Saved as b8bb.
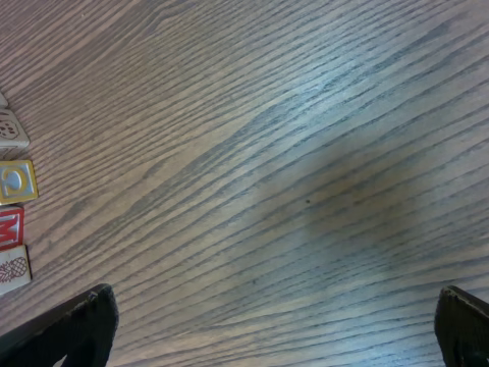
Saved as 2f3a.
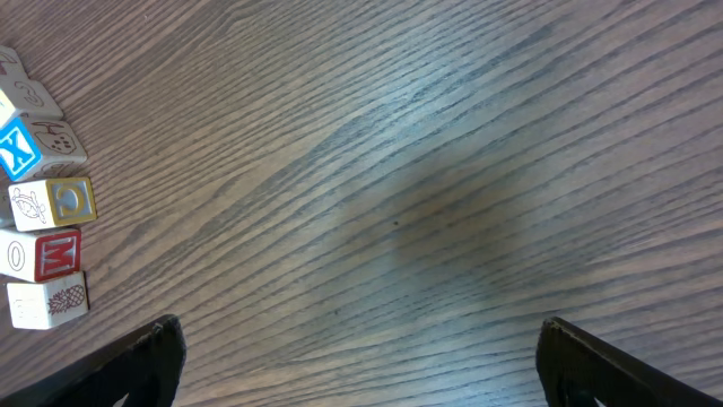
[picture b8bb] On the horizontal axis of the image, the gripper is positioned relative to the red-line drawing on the right.
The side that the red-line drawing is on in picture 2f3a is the left.
